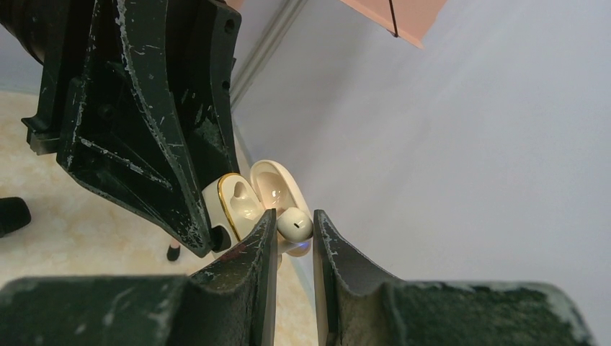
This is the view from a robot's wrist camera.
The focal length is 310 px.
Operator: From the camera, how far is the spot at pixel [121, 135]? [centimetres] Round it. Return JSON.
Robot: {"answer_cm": 15}
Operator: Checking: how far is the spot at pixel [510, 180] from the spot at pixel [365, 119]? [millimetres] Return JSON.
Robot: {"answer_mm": 253}
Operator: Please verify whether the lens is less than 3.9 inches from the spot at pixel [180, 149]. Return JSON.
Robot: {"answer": false}
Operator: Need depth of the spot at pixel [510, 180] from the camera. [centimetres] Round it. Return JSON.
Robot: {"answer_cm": 42}
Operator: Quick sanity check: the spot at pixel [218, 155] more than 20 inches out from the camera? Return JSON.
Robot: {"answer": false}
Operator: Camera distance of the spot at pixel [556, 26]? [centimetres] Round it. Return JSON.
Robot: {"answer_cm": 39}
